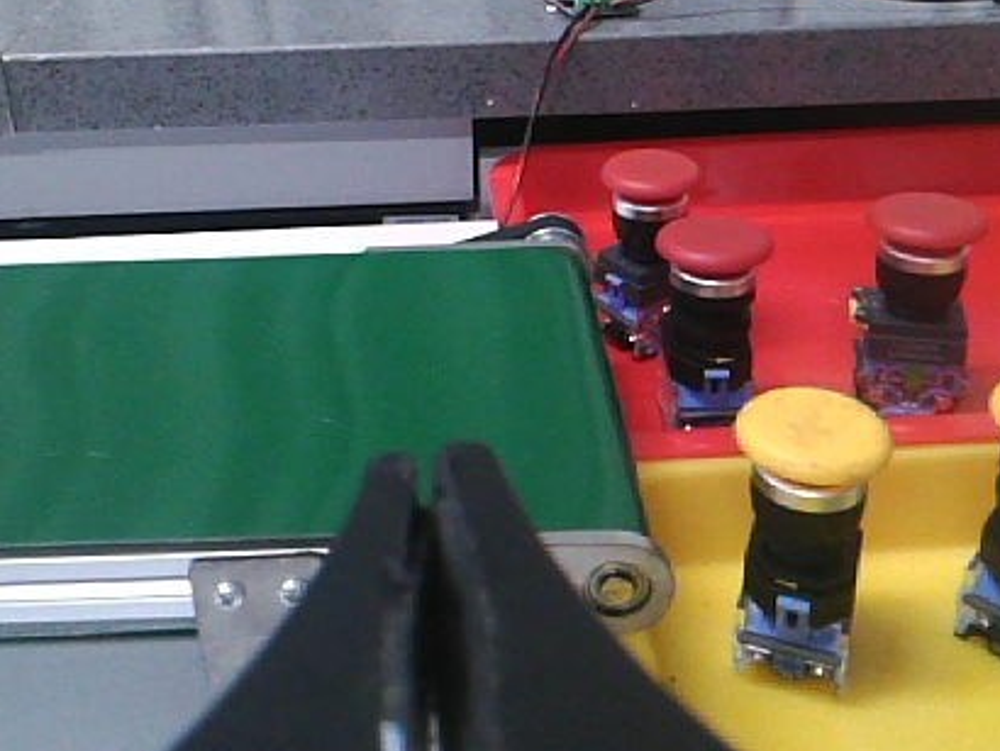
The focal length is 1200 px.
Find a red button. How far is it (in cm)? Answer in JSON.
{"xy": [706, 245], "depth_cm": 39.9}
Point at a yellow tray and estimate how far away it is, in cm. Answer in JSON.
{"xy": [932, 720], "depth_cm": 31.7}
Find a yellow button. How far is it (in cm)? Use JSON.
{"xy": [813, 437], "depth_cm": 30.5}
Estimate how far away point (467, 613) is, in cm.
8.4
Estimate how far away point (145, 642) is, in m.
0.30
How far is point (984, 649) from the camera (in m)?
0.34
